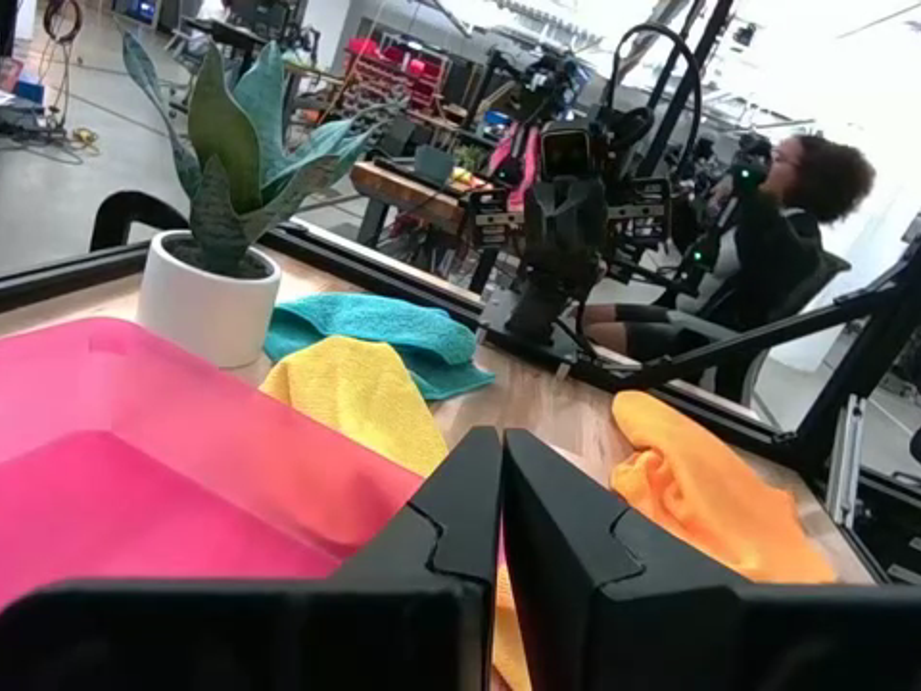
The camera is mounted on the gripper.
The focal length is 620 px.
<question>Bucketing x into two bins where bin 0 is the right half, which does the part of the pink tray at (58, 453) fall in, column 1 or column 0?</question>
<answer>Column 1</answer>
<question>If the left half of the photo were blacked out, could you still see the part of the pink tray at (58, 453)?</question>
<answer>No</answer>
